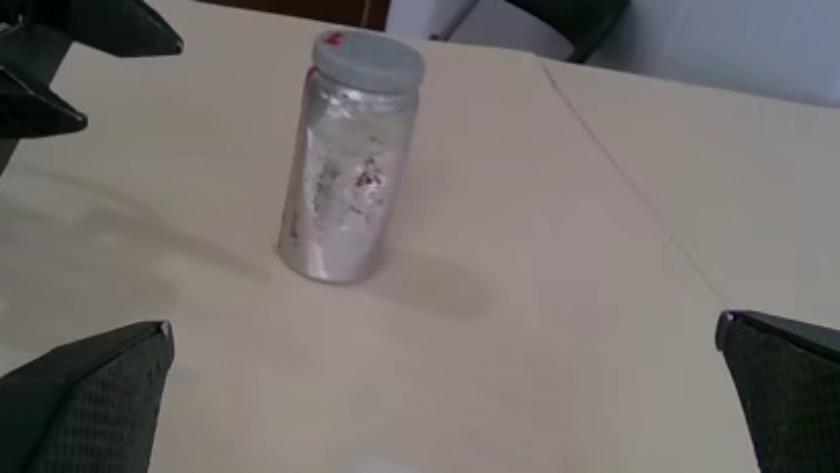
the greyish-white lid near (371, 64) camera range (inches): 13.2
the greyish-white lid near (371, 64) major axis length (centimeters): 4.7
